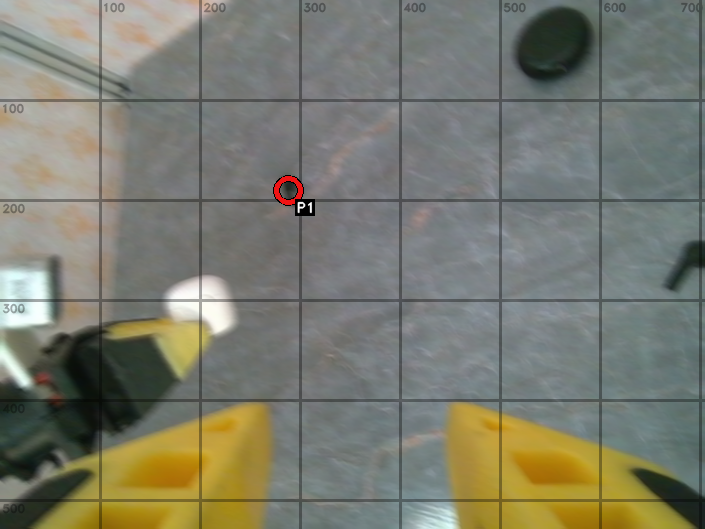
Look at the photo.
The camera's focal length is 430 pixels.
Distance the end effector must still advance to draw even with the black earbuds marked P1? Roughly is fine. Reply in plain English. Along where the gripper points, the separation between its tips and the black earbuds marked P1 is 369mm.
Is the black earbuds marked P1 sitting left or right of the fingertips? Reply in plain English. To grasp the black earbuds marked P1, the jaws have to slide left.
